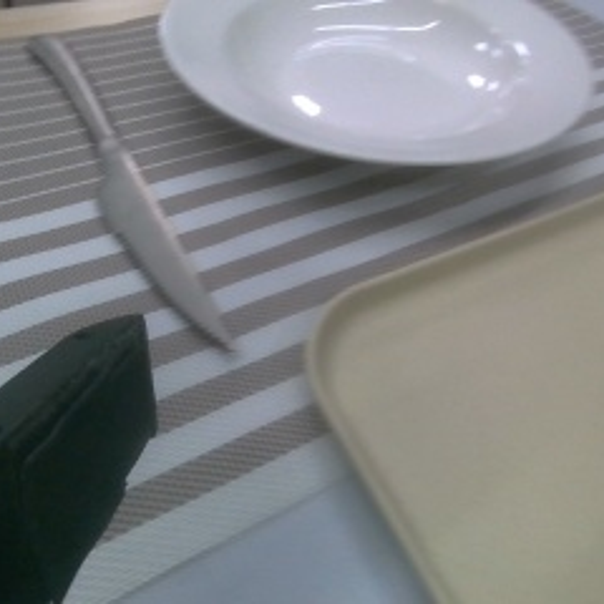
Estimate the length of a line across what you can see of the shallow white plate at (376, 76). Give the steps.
True span ≈ 18.8 cm
Edge pixels: (184, 83), (590, 83)
Span in pixels = 590 - 184 = 406 px
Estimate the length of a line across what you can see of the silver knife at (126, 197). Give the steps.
True span ≈ 2.2 cm
Edge pixels: (102, 211), (148, 185)
Span in pixels = √((148 - 102)² + (211 - 185)²) = 53 px
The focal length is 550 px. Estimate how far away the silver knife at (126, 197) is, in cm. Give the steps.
Distance = focal length × true span / span in pixels = 550 × 2.2 / 53 = 22.8 cm
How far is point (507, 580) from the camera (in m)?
0.149
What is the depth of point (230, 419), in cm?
17.0
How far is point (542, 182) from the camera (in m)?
0.263
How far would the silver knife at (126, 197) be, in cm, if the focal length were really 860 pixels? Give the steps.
Distance = focal length × true span / span in pixels = 860 × 2.2 / 53 = 35.7 cm
